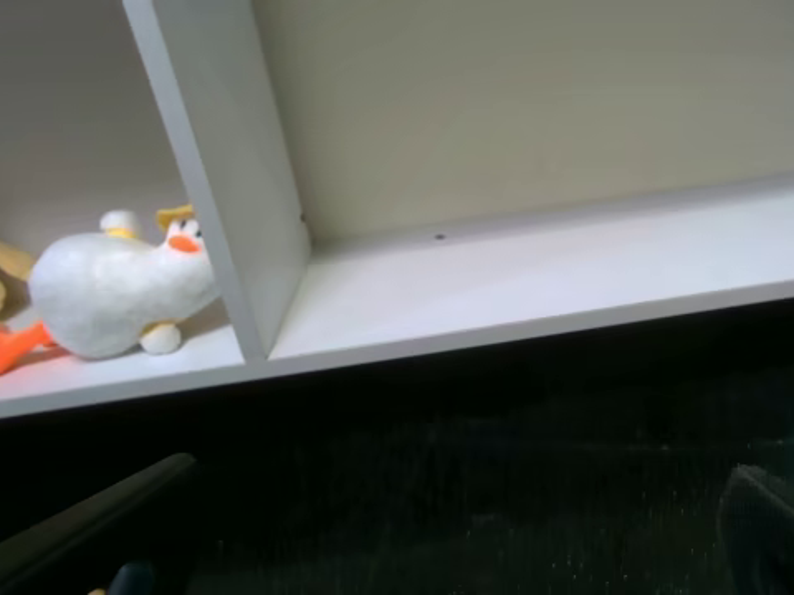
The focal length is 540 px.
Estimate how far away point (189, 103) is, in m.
0.248
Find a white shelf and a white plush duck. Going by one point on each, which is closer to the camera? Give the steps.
White shelf: at (599, 266), depth ≈ 36.2 cm
White plush duck: at (111, 298), depth ≈ 29.8 cm
Compare the depths: 29.8 < 36.2
Closer to the camera: white plush duck
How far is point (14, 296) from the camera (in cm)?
38.4
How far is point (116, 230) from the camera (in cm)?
32.0
